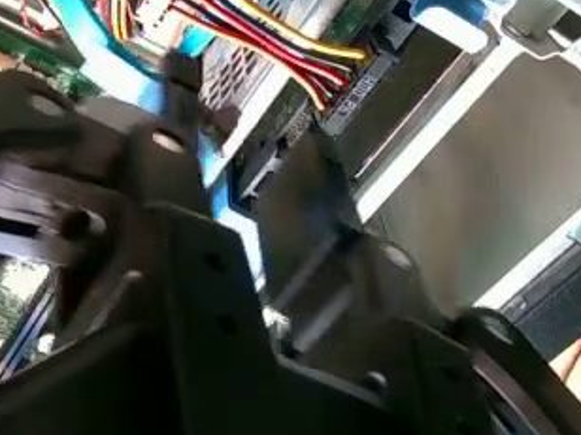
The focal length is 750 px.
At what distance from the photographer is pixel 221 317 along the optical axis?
8.5 cm

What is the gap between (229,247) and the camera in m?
0.097

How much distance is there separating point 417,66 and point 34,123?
0.101 m

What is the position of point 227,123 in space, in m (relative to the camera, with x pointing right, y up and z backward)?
(-0.017, 0.025, -0.197)

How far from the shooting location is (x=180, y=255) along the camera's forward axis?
0.089 metres

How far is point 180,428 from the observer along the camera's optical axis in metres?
0.070

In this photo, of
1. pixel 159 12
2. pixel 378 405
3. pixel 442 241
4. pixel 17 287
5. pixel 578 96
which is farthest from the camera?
pixel 17 287

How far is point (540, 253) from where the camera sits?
19.6 cm

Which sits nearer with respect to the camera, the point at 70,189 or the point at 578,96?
the point at 70,189

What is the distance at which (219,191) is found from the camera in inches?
7.69

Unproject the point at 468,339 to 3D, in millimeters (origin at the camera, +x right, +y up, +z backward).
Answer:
(27, -19, -121)

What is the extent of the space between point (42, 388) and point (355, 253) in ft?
0.207

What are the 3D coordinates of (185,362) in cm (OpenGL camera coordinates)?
(-1.1, -1.5, -7.6)

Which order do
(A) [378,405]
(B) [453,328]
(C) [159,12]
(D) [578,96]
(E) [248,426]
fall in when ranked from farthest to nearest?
(D) [578,96] → (C) [159,12] → (B) [453,328] → (A) [378,405] → (E) [248,426]

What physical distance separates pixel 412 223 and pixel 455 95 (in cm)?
11.6

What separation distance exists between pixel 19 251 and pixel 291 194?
0.193 ft

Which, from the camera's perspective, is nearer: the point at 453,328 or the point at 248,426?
the point at 248,426

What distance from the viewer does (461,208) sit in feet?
0.891

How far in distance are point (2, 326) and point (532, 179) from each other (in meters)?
0.294

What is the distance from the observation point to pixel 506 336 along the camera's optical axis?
12.6 cm

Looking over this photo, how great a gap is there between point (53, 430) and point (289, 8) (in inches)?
5.79

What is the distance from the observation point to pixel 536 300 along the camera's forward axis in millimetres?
200

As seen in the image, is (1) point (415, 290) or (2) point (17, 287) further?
(2) point (17, 287)
